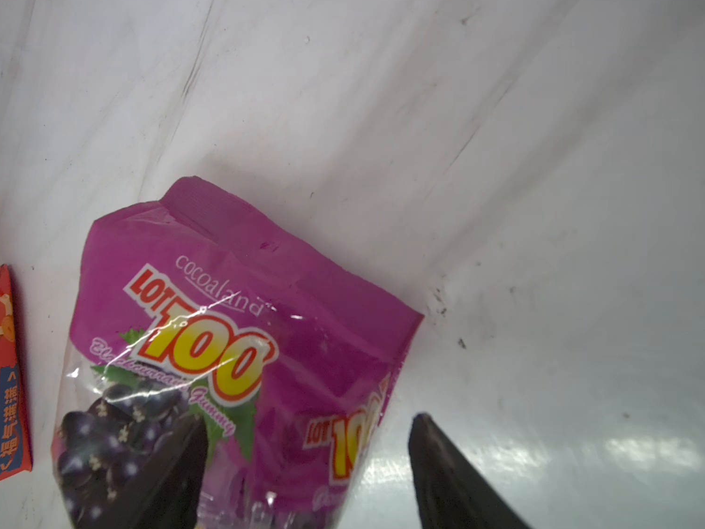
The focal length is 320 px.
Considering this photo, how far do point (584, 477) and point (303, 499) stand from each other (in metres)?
0.09

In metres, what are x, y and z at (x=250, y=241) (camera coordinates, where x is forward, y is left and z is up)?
(0.125, 0.043, 0.009)

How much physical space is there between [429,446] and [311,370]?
39mm

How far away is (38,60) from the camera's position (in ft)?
0.81

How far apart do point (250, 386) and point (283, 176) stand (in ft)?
0.32

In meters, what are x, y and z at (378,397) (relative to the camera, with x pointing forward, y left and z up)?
(0.111, -0.008, -0.042)

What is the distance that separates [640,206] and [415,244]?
0.222 ft

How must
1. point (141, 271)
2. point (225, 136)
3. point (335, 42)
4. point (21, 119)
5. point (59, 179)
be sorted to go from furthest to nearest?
point (21, 119) > point (59, 179) > point (225, 136) > point (335, 42) > point (141, 271)

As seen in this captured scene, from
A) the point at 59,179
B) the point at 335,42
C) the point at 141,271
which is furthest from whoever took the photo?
the point at 59,179

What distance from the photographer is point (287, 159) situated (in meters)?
0.16

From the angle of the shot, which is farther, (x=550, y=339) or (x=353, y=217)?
(x=353, y=217)

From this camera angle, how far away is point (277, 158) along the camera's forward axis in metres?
0.16

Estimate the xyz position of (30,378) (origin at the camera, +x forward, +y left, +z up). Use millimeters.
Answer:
(282, 333, -110)

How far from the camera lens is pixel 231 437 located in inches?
4.21

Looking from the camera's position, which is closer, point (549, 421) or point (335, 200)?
point (549, 421)

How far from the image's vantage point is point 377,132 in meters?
0.14

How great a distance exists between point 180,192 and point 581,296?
0.16m

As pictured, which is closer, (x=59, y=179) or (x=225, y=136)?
(x=225, y=136)

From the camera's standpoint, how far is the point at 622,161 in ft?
0.37

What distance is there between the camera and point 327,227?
15.0 cm

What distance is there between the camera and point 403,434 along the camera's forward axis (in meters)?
0.14

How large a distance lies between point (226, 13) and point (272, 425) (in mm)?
197

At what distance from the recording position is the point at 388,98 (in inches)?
5.37
